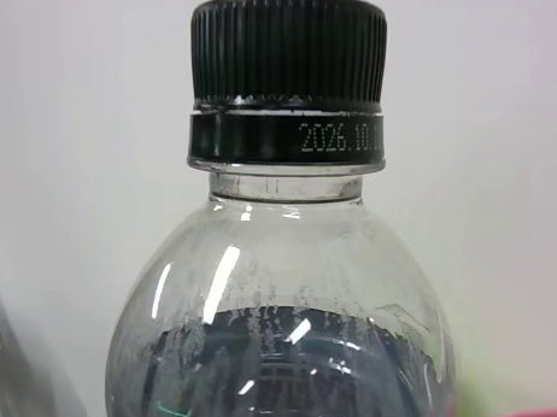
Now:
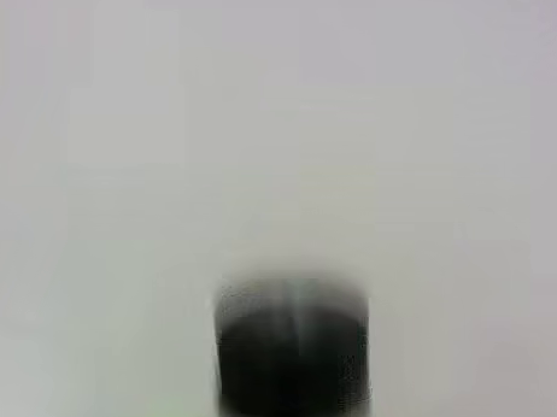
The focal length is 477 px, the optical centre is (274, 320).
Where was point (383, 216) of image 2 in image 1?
out of view
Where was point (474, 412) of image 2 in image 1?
out of view
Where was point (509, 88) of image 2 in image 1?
out of view
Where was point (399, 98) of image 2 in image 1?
out of view
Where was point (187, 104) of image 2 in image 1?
[402, 80]
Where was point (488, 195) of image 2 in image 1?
out of view
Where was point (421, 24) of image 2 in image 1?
out of view
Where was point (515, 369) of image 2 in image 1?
out of view
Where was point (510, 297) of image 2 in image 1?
out of view
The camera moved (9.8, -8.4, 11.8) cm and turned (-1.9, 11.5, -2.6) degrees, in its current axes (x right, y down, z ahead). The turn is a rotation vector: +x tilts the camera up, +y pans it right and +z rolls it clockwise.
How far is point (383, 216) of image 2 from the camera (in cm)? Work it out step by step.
Same point in image 1: out of view, so can't triangulate
Depth by eye: about 26.6 cm
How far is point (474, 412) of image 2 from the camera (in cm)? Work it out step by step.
Same point in image 1: out of view, so can't triangulate
Depth by eye: about 27.0 cm
